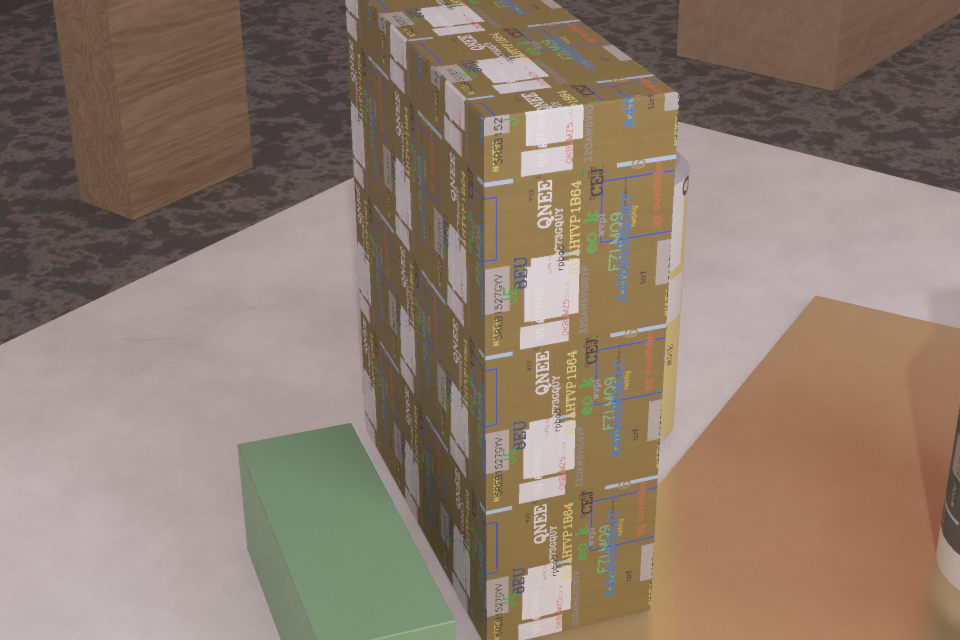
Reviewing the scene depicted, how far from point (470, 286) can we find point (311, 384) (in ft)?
0.82

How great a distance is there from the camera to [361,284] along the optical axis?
0.68 m

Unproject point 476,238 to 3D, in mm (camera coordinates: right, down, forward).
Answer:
(-1, -26, 511)

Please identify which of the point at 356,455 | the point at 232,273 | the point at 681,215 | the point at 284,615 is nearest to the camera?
the point at 284,615

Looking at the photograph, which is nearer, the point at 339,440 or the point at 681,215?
the point at 339,440

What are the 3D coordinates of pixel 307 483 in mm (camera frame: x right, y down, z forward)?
(-64, 61, 589)

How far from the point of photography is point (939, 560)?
0.62 meters

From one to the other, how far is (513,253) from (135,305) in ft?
1.24

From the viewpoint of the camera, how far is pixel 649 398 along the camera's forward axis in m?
0.56

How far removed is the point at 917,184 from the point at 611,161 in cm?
51.3

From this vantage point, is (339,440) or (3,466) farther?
(3,466)

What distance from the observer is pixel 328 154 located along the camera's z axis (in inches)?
118.08

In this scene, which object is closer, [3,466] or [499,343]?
[499,343]

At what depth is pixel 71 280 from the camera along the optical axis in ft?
8.33

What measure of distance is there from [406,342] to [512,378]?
0.323ft

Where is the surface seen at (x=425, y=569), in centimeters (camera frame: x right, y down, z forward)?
(-1.9, 8.6, 54.2)

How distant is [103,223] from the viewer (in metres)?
2.73

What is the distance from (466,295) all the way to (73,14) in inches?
88.34

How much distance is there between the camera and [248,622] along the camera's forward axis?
0.60 metres

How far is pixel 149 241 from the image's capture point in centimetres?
266.5

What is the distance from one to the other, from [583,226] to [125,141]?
89.03 inches

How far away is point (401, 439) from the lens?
2.150ft

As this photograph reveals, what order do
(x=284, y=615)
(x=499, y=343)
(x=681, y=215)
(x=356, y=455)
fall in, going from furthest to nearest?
(x=681, y=215) > (x=356, y=455) > (x=284, y=615) > (x=499, y=343)
